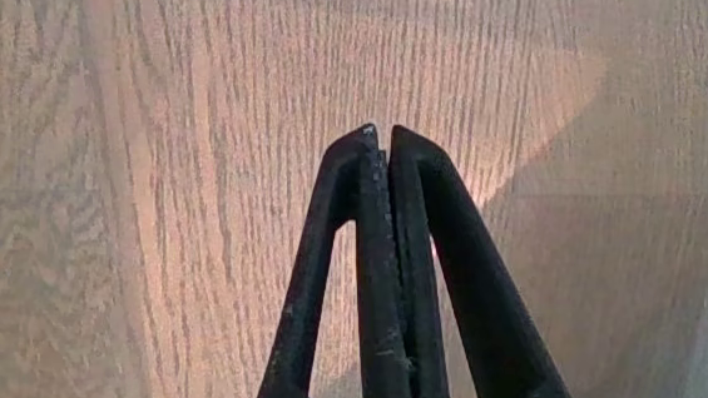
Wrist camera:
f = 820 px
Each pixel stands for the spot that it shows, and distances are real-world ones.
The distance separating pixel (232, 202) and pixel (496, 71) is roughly 17.4 centimeters.
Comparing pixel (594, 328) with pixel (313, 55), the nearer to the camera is pixel (313, 55).
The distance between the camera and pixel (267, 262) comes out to 51.3 centimeters.
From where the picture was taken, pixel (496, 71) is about 47.1 centimeters away.
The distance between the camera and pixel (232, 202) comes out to 49.5 centimeters.
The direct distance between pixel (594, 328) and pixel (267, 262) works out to 21.9 centimeters.
